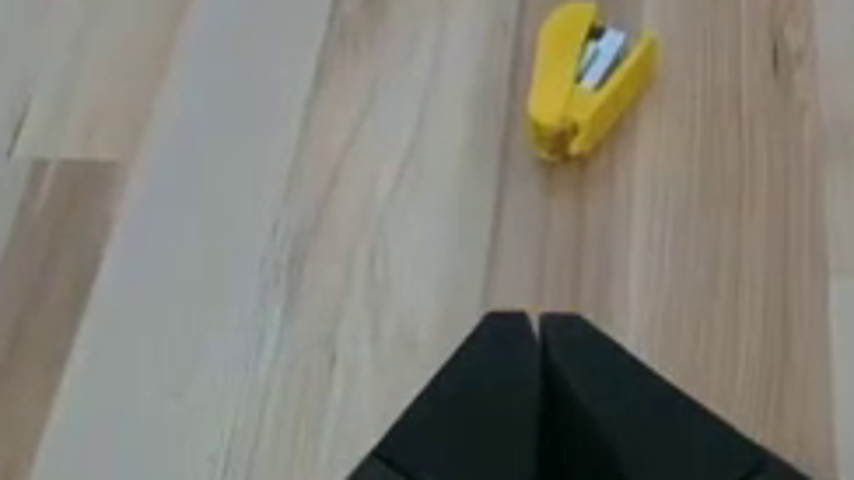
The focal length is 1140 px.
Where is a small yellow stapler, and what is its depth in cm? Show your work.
Position in the image: (593, 61)
Opposite edges: (541, 156), (609, 29)
Apparent size = √((609 − 541)² + (156 − 29)²) = 144 px
Actual size ≈ 3.8 cm
Depth = focal length × actual size ÷ apparent size = 1140 × 3.8 ÷ 144 = 30.1 cm
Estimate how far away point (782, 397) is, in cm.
24.0
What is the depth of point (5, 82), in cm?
33.0
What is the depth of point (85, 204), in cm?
30.0
